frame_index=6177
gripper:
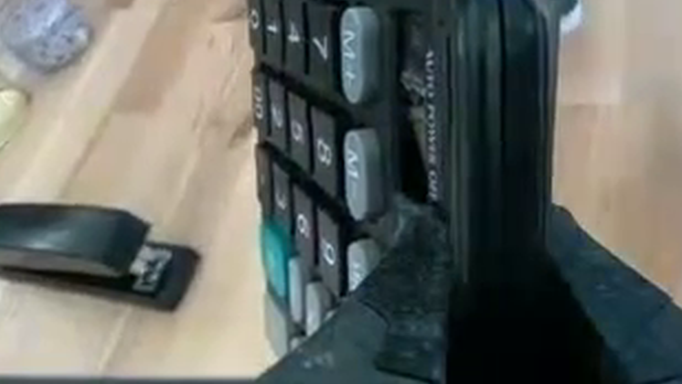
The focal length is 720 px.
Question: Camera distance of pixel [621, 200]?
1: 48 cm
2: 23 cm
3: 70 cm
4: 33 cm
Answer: 4

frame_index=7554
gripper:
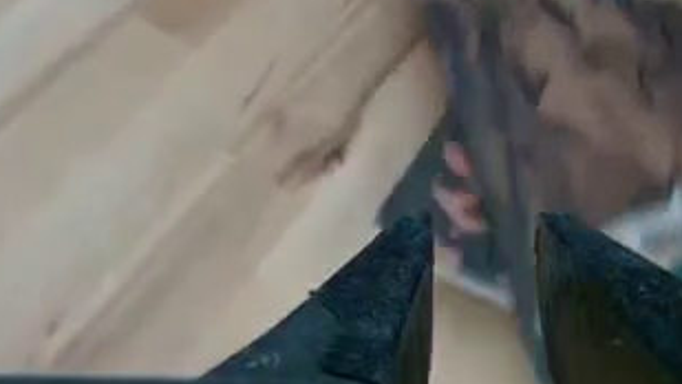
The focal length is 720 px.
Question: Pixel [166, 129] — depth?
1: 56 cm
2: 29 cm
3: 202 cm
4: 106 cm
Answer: 2

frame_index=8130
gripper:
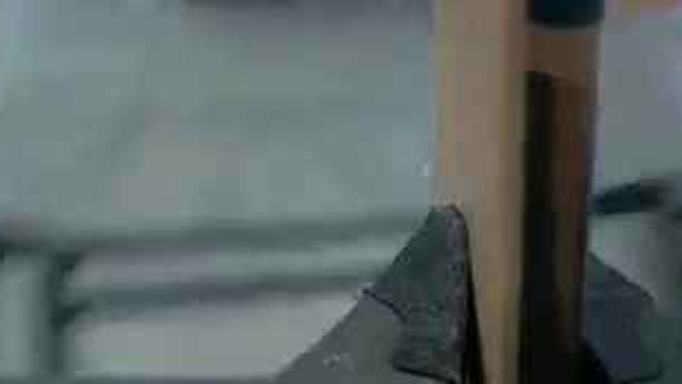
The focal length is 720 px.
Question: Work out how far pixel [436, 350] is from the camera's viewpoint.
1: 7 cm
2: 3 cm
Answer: 1

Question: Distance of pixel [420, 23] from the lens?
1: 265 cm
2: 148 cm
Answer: 1

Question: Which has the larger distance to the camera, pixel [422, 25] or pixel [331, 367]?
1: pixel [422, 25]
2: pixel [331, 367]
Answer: 1

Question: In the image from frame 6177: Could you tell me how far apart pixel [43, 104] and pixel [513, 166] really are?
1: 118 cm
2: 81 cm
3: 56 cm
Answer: 3

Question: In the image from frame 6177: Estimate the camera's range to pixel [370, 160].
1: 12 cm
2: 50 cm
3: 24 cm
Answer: 1

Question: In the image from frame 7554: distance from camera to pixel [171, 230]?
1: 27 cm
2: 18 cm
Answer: 1

